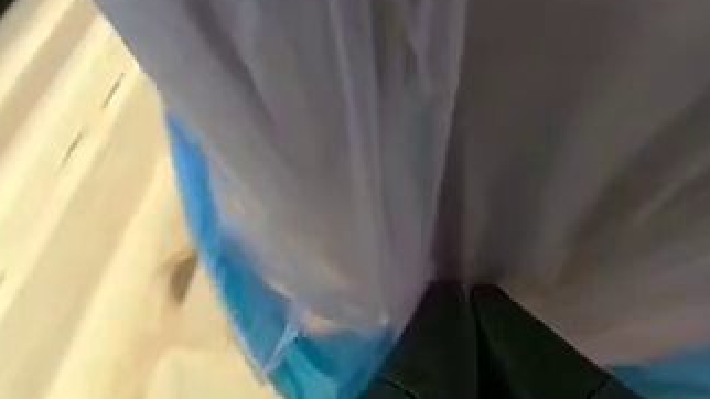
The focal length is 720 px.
Q1. How far back from the lens is the spot at (23, 219)?
a. 37.5 centimeters
b. 64.3 centimeters
A1. a

Q2. Say how far the spot at (298, 120) is from the spot at (455, 148). Measure in centimeters.
A2. 2.3 centimeters

Q3. camera to the spot at (519, 124) distance pls
a. 5.3 centimeters
b. 10.2 centimeters
c. 2.8 centimeters
d. 1.4 centimeters
A3. b

Q4. Where along the depth axis is the spot at (470, 117), counting from the camera?
a. 5.5 centimeters
b. 10.1 centimeters
c. 18.7 centimeters
A4. b

Q5. Estimate the distance that separates the spot at (23, 219) and the spot at (327, 225).
a. 3.4 centimeters
b. 14.8 centimeters
c. 7.1 centimeters
d. 30.9 centimeters
A5. d

Q6. What is the distance between the spot at (565, 98) and the spot at (519, 124), measured point to point? Measure in centimeters.
A6. 0.8 centimeters

Q7. What distance separates the spot at (327, 225) from the camera?
a. 21.1 centimeters
b. 6.0 centimeters
c. 11.2 centimeters
A7. c

Q8. How far into the scene is the spot at (298, 120), counting from the camera?
a. 6.5 centimeters
b. 10.5 centimeters
A8. b

